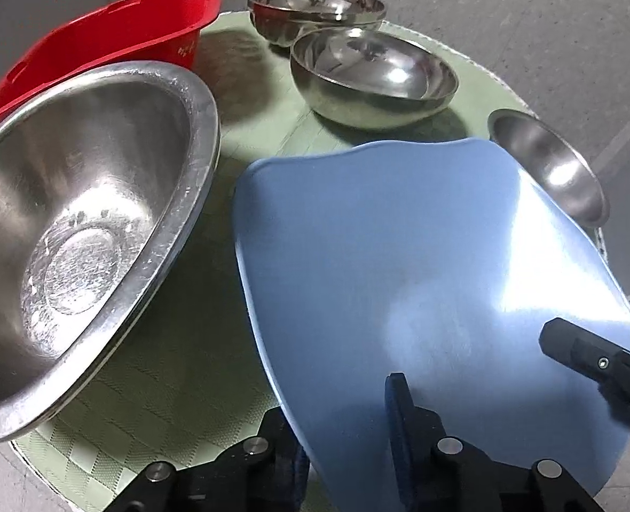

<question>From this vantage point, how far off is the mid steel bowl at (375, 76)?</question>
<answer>roughly 25.8 cm</answer>
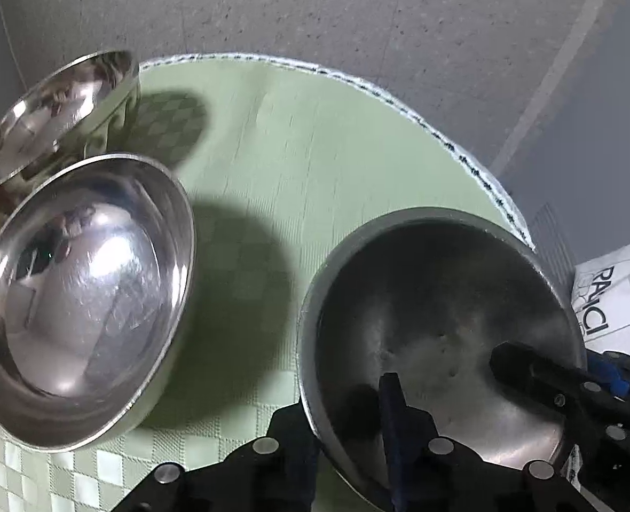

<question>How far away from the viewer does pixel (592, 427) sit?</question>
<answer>roughly 6.7 cm</answer>
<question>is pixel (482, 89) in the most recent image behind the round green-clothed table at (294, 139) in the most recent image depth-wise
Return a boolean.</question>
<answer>true</answer>
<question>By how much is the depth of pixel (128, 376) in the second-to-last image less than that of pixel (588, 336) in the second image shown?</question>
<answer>37.4 cm</answer>
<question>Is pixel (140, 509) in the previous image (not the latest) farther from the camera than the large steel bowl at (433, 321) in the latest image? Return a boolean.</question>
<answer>false</answer>
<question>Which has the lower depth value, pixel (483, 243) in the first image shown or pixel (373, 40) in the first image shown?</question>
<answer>pixel (483, 243) in the first image shown</answer>
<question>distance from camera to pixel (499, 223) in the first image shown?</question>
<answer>roughly 17.3 cm</answer>
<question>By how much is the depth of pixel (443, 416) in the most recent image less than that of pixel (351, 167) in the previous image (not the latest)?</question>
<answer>3.2 cm</answer>
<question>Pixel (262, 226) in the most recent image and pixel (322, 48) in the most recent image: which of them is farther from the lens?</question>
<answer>pixel (322, 48) in the most recent image</answer>
